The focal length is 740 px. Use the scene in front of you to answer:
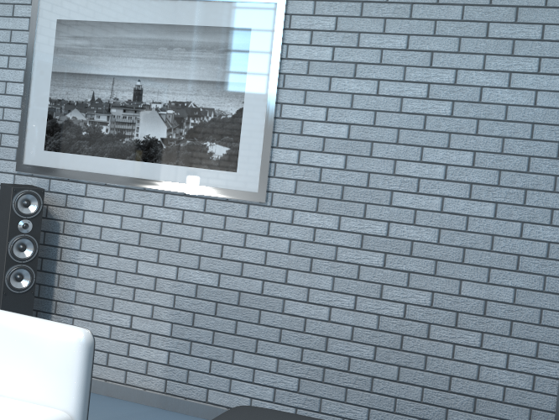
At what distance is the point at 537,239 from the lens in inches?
125

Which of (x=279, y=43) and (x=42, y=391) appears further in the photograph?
(x=279, y=43)

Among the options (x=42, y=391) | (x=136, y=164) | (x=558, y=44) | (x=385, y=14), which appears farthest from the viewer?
(x=136, y=164)

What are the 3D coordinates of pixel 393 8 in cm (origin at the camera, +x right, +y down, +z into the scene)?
(52, -93, 337)

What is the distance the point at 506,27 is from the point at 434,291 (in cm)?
122

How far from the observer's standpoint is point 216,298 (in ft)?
12.3

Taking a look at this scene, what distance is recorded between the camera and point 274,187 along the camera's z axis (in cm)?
361

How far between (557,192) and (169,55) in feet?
6.57

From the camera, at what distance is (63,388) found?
2.67 meters

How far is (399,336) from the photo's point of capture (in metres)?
3.40

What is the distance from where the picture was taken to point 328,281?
3.52 metres

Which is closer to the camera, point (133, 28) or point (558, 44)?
point (558, 44)

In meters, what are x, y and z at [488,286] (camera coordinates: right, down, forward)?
(0.92, 0.34, 3.25)

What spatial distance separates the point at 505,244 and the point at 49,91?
8.25 ft

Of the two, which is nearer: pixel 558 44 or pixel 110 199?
pixel 558 44

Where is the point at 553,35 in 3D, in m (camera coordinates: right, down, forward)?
(1.18, -0.75, 3.11)

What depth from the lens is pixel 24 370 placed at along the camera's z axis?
8.99 ft

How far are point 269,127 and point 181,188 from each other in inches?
22.0

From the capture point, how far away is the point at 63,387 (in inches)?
105

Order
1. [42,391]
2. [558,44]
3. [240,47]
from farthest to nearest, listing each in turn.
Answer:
[240,47]
[558,44]
[42,391]

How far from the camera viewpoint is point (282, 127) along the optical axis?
359cm

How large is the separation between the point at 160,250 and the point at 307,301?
2.71 ft

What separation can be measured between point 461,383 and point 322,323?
0.69m
